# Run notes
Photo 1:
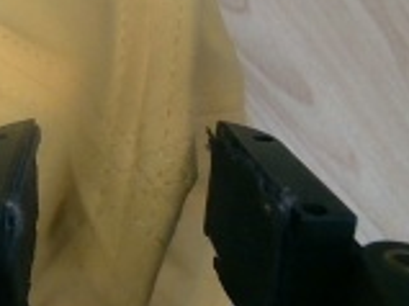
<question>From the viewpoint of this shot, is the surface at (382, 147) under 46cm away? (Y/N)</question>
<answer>Y</answer>
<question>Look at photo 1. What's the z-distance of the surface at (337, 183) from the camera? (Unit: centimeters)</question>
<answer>about 27.2cm</answer>
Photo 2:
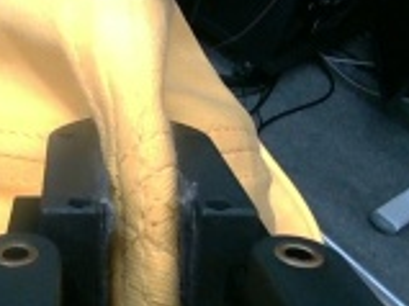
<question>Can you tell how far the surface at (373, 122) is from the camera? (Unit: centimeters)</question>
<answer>about 190.0cm</answer>
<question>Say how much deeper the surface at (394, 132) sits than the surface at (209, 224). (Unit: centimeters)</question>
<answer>about 181.0cm</answer>
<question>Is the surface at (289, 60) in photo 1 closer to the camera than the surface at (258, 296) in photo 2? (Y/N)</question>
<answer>N</answer>
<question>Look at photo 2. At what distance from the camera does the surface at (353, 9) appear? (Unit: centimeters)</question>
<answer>about 203.1cm</answer>
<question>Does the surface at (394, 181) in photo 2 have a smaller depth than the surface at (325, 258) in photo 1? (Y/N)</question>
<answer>N</answer>
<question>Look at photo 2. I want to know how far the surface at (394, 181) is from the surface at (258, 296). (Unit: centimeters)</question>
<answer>about 170.9cm</answer>
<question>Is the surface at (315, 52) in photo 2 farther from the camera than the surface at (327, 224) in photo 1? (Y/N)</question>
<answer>Y</answer>
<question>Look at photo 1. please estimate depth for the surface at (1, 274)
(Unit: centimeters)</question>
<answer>about 7.1cm</answer>
